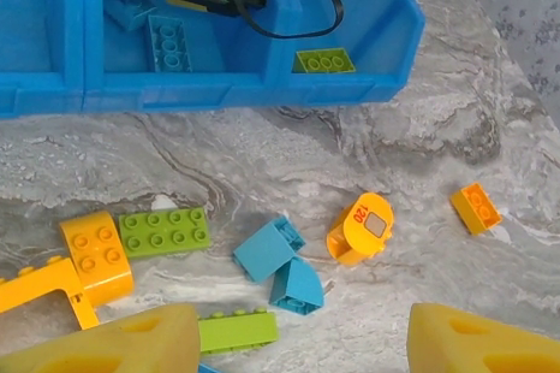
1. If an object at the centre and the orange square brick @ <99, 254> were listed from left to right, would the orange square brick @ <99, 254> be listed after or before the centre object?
Before.
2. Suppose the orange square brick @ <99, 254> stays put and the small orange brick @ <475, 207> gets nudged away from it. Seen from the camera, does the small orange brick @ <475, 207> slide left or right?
Right.
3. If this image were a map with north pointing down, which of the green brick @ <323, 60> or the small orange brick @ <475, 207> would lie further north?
The small orange brick.
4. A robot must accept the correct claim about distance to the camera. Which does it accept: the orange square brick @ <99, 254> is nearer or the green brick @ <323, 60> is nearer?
The orange square brick is nearer.
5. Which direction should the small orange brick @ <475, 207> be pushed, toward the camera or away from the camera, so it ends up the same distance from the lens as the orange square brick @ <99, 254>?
Toward the camera.
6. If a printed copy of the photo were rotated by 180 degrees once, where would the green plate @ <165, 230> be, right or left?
Right.
